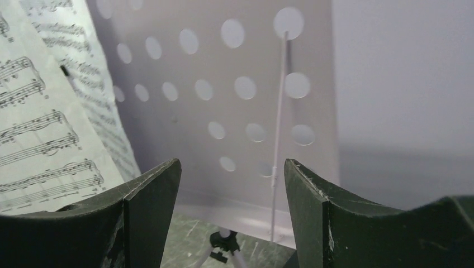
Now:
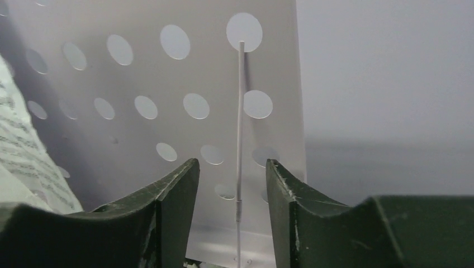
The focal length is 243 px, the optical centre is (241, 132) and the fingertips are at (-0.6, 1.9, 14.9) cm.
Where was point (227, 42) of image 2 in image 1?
[274, 31]
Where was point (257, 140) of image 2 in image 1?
[296, 119]
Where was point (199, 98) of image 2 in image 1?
[248, 81]
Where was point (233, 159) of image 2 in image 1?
[273, 137]
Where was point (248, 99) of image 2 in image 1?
[289, 81]
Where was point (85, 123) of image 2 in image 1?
[153, 104]
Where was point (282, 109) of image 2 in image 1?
[318, 89]
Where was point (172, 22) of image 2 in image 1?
[232, 17]
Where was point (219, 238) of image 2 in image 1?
[254, 214]
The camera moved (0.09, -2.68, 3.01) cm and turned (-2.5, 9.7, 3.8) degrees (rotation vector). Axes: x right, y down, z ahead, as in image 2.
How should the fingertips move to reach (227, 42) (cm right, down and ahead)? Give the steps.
Same point in image 1: (274, 31)
Lens distortion: small
With the camera's turn undone = (274, 31) rotated by (2.5, -9.7, -3.8) degrees = (226, 18)
Shift in y = 18 - 42 = -24 px
Pixels from centre = 18 - 132 = -114 px
Depth = (focal length * move down - pixels from centre * move ahead) / shift = (243 * (-2.68) - (-114) * 3.01) / (-24) = (-651.24 - (-343.14)) / (-24) = -308.1 / (-24) = 12.8 cm
Right of the camera = (x - centre x) * depth / focal length = (227 - 241) * 12.8 / 243 = -0.7 cm
Down from the camera = (y - centre y) * depth / focal length = (42 - 132) * 12.8 / 243 = -4.7 cm
Offset = (right, down, depth) - fingertips = (-0.7, -4.7, 12.8) - (-0.6, 1.9, 14.9) = (-0.1, -6.6, -2.1) cm
Between the fingers? no
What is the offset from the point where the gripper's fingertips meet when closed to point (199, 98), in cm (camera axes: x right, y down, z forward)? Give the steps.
Same point in image 1: (248, 81)
Lens distortion: small
With the camera's turn undone = (248, 81) rotated by (2.5, -9.7, -3.8) degrees = (203, 70)
Shift in y = 70 - 98 = -28 px
Pixels from centre = 70 - 132 = -62 px
Depth = (focal length * move down - pixels from centre * move ahead) / shift = (243 * (-2.68) - (-62) * 3.01) / (-28) = (-651.24 - (-186.62)) / (-28) = -464.62 / (-28) = 16.6 cm
Right of the camera = (x - centre x) * depth / focal length = (199 - 241) * 16.6 / 243 = -2.9 cm
Down from the camera = (y - centre y) * depth / focal length = (98 - 132) * 16.6 / 243 = -2.3 cm
Offset = (right, down, depth) - fingertips = (-2.9, -2.3, 16.6) - (-0.6, 1.9, 14.9) = (-2.3, -4.2, 1.7) cm
Between the fingers? no
